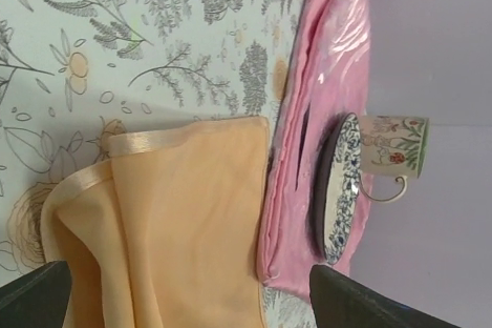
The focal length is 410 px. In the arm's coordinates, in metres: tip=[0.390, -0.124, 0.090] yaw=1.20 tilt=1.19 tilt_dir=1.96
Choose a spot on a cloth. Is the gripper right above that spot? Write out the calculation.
Cloth: pixel (194, 324)
Spot straight below the gripper: (101, 258)
Gap right in the image ≈ 0.126 m
Gap up in the image ≈ -0.084 m
Image right, in the arm's axes = (cos(yaw), sin(yaw)) = (cos(1.20), sin(1.20)) = (0.362, 0.932)
Image up, in the arm's axes = (-sin(yaw), cos(yaw)) = (-0.932, 0.362)
Move = gap right × image right + gap up × image up = 0.126 × (0.362, 0.932) + (-0.084) × (-0.932, 0.362) = (0.124, 0.087) m
New position = tip + move = (0.390, -0.124) + (0.124, 0.087) = (0.514, -0.037) m
Length of the move = √(0.124² + 0.087²) = 0.151 m
Lined up (within 0.02 m)? 0.151 ≥ 0.02, so no
